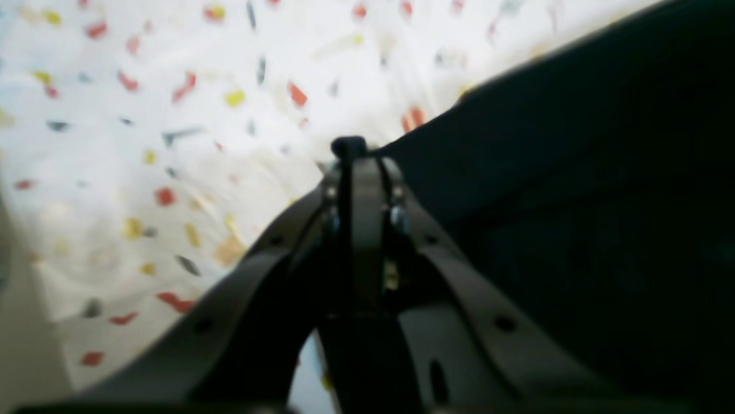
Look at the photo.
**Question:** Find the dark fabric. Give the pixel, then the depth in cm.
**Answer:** (593, 181), 18.0cm

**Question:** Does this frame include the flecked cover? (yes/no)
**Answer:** Yes

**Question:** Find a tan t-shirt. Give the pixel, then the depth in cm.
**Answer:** No tan t-shirt in this image

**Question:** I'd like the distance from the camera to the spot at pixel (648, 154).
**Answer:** 17.8cm

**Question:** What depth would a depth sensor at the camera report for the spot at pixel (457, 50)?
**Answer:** 18.6cm

